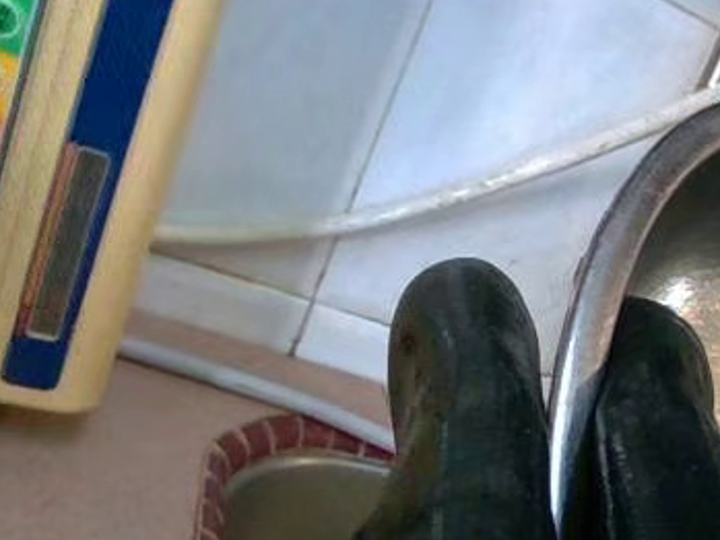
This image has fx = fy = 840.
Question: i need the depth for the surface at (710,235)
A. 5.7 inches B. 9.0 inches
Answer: A.

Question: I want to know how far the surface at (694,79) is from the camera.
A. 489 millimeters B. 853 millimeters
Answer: A.

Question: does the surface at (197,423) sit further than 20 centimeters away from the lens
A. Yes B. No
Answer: A.

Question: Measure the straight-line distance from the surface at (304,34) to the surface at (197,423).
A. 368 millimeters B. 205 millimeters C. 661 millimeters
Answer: B.

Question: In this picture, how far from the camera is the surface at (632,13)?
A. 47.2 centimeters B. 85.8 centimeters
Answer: A.

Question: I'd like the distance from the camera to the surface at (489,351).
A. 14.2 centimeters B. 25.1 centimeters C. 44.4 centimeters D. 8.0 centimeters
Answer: D.

